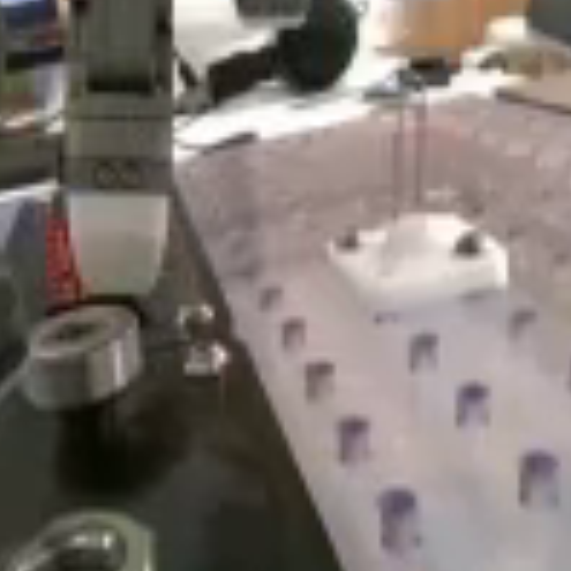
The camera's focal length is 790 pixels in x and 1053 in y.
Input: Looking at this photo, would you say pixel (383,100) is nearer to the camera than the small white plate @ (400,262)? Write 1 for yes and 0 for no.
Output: 0
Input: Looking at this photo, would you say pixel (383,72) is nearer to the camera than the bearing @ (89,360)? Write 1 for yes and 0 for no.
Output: 0
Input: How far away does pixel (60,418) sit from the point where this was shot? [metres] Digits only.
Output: 0.152
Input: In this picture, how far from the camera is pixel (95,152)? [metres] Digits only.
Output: 0.196
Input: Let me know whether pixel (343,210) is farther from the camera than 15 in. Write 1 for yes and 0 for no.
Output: 0
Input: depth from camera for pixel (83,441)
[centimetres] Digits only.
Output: 14.8
